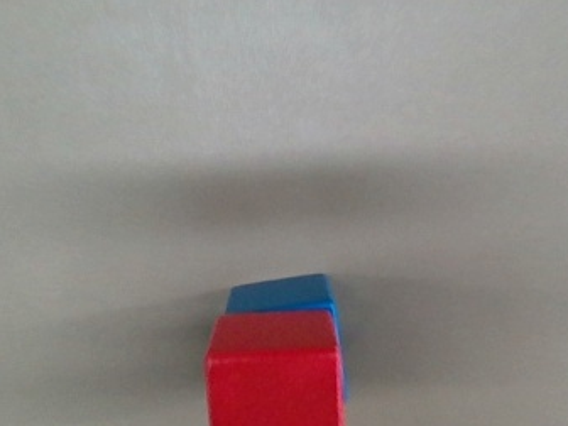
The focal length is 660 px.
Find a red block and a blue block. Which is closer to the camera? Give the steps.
Red block: at (276, 391), depth ≈ 24.0 cm
Blue block: at (283, 293), depth ≈ 30.9 cm
Comparison: 24.0 < 30.9
Closer: red block
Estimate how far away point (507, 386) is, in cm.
35.2
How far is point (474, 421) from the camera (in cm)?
35.4
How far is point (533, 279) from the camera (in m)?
0.34
